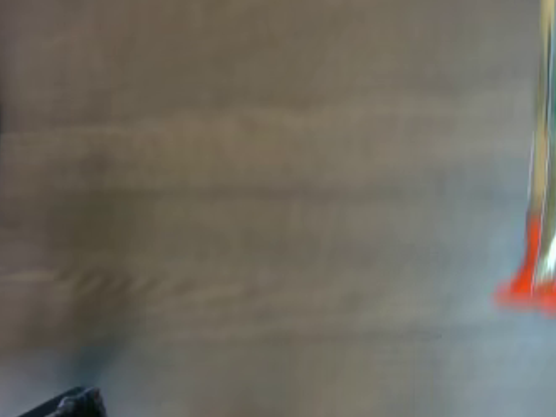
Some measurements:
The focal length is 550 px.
<question>distance the point at x=380, y=100 and the point at x=435, y=5
Give it in cm. Number only.</question>
<answer>8.8</answer>
<question>Compute the norm of the vector from the point at x=538, y=353 to the point at x=204, y=175. Give it in cm. Number only.</question>
<answer>34.1</answer>
<question>Need to know the nearer one: the point at x=435, y=5 or the point at x=204, y=175.</question>
<answer>point at x=435, y=5</answer>
<question>camera to the point at x=214, y=217 distance pls
Give it in cm. Number only.</question>
<answer>53.2</answer>
<question>What's the camera's distance to the point at x=27, y=232? Give it in cm. Number only.</question>
<answer>68.1</answer>
<question>How far does the point at x=380, y=100 lie from the point of view of this shot? Give it in cm. Number only.</question>
<answer>45.0</answer>
<question>which is nearer, the point at x=373, y=231 or the point at x=538, y=353</question>
<answer>point at x=538, y=353</answer>
